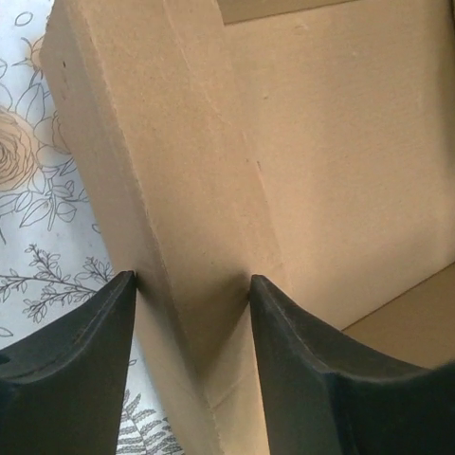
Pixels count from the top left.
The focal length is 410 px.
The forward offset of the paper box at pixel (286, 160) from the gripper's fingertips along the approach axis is 8.4cm.
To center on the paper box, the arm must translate right.
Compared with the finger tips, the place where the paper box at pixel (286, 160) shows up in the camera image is higher.
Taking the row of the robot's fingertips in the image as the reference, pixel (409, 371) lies below it.
